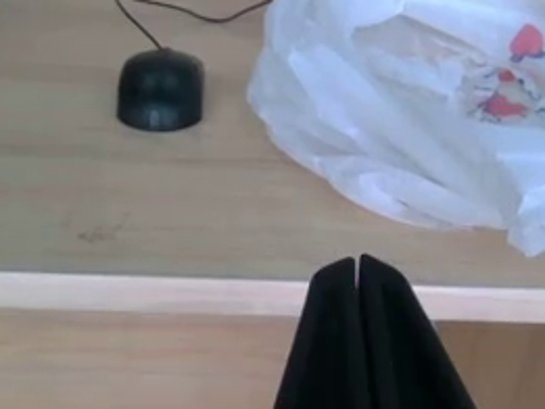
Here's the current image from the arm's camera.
Question: Suppose the image were accidentally flipped top-to-bottom. On which side of centre would the black mouse at pixel 163,71 then be, right or left?
Answer: left

Question: Is the claim 'the white plastic shopping bag at pixel 464,88 is not on the right side of the photo' correct?
Answer: no

